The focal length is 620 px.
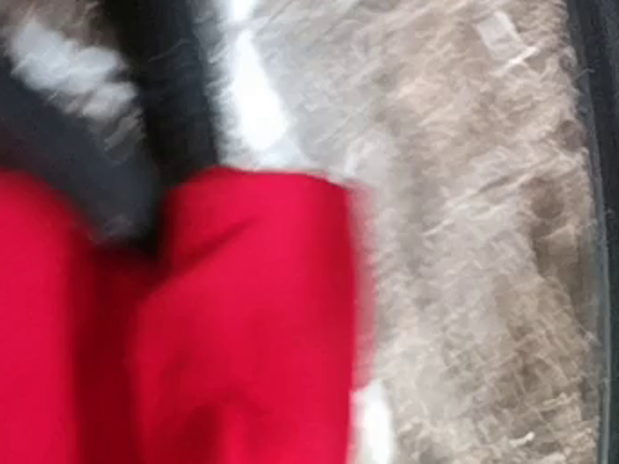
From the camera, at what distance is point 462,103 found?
13.7cm

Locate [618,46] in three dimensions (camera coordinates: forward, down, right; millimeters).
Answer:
(172, -57, 97)

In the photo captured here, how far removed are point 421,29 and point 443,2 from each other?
0.012 m

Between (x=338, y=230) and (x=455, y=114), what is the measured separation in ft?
0.198

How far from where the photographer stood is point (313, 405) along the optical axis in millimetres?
79

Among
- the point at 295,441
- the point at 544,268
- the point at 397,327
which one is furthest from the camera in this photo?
the point at 544,268

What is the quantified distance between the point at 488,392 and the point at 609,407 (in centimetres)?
4.7

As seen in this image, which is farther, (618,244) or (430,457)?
(618,244)

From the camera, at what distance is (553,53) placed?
0.511 feet

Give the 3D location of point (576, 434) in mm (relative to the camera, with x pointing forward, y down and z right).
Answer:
(143, 51, 69)

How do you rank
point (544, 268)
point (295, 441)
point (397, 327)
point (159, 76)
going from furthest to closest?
point (544, 268) > point (397, 327) > point (159, 76) > point (295, 441)

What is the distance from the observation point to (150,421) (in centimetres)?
7.7

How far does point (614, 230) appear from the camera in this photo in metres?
0.159

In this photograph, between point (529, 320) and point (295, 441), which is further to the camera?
point (529, 320)

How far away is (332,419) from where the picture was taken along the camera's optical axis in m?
0.081

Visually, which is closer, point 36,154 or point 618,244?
point 36,154

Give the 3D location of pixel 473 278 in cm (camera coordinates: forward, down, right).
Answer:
(13.2, 1.0, 3.6)

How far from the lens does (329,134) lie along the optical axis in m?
0.120

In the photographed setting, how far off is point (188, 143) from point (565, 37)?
0.118 metres

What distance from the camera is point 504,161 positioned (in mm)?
141

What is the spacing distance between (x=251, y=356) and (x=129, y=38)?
0.188 ft

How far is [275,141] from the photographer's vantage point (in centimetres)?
11.4

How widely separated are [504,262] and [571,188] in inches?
1.29
